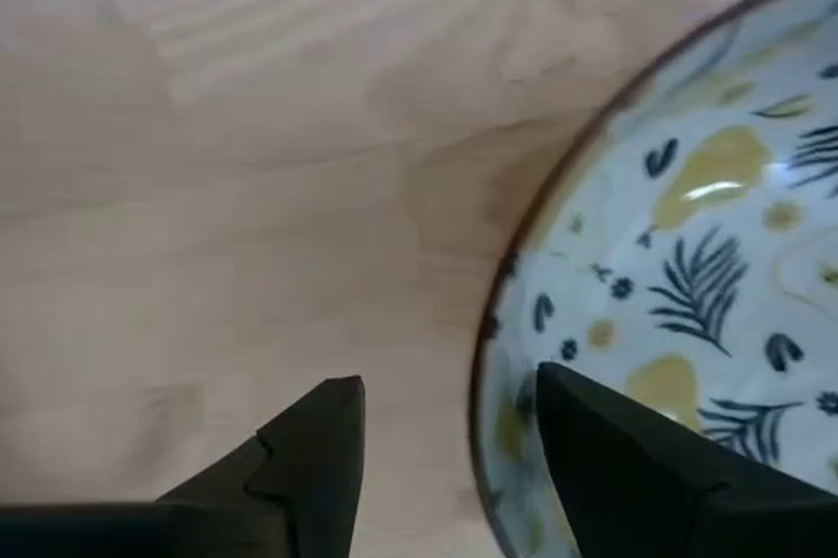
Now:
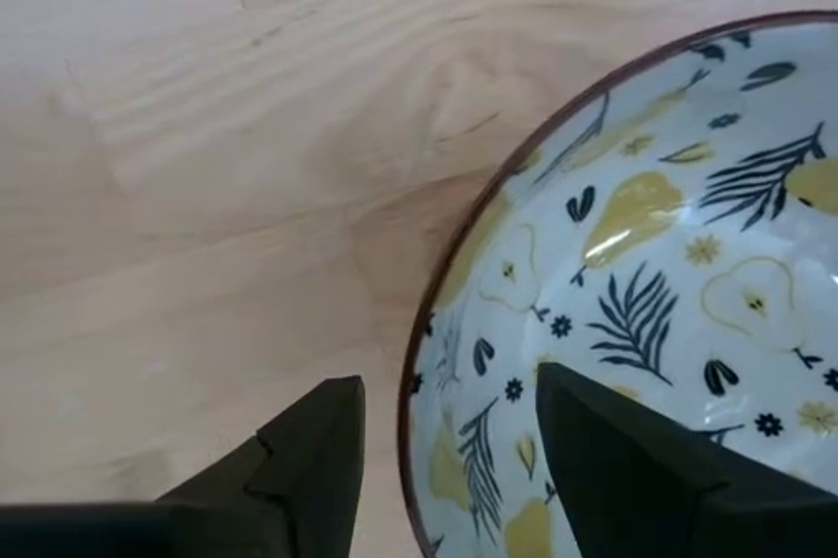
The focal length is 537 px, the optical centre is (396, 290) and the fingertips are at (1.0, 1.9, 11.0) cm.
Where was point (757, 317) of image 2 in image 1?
[832, 291]
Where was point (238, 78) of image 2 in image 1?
out of view
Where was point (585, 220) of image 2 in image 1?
[662, 176]
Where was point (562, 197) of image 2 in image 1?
[644, 149]
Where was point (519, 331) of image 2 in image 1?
[580, 290]
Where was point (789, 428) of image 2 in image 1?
out of view
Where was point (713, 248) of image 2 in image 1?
[794, 214]
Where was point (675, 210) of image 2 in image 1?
[759, 171]
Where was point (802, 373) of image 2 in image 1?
out of view
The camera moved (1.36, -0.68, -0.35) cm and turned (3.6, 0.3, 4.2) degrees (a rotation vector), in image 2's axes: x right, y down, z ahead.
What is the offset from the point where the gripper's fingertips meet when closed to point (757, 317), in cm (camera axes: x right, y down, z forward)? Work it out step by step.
In image 1: (832, 291)
Lens distortion: small
Without the rotation = (832, 291) rotated by (-3.6, -0.3, -4.2) degrees = (828, 293)
Disparity in x = 828 - 757 = 71 px
Pixels from centre = 828 - 396 = 432 px
Depth = (focal length * move right - pixels from centre * move ahead) / disparity = (537 * 1.36 - 432 * (-0.35)) / 71 = (730.32 - (-151.2)) / 71 = 881.52 / 71 = 12.4 cm
Right of the camera ≈ 8.5 cm
Down from the camera ≈ 0.6 cm
From the fingertips = (right, down, depth) - fingertips = (8.5, 0.6, 12.4) - (1.0, 1.9, 11.0) = (7.5, -1.3, 1.4) cm
Is that point where the fingertips would close? no
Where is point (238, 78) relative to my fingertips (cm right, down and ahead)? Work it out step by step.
In image 1: out of view, so can't triangulate
Estimated depth ≈ 14.0 cm
Right of the camera = (x - centre x) * depth / focal length = (238 - 396) * 14.0 / 537 = -4.1 cm
Down from the camera = (y - centre y) * depth / focal length = (78 - 290) * 14.0 / 537 = -5.5 cm
From the fingertips = (right, down, depth) - fingertips = (-4.1, -5.5, 14.0) - (1.0, 1.9, 11.0) = (-5.1, -7.4, 3.0) cm
Is that point where the fingertips would close? no
